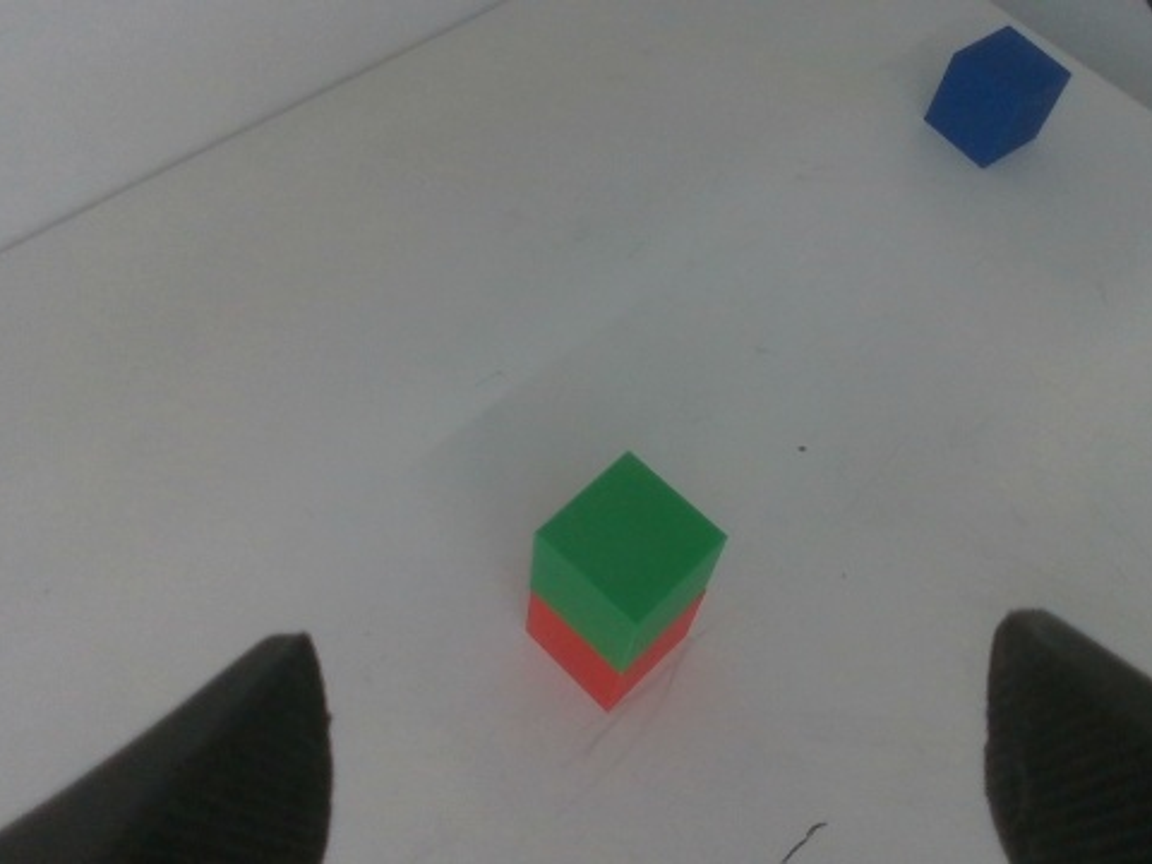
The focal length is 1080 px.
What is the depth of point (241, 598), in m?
0.483
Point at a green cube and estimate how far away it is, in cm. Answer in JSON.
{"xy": [625, 548], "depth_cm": 37.3}
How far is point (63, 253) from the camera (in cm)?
57.7
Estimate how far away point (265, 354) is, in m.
0.555
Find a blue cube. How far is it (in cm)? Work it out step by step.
Pixel: (1004, 80)
Endpoints: (950, 59), (1038, 130)
Size in pixels = sqrt((1038 - 950)**2 + (130 - 59)**2) = 113 px
Physical size ~ 6.8 cm
Depth = focal length * physical size / size in pixels = 1080 * 6.8 / 113 = 65.0 cm
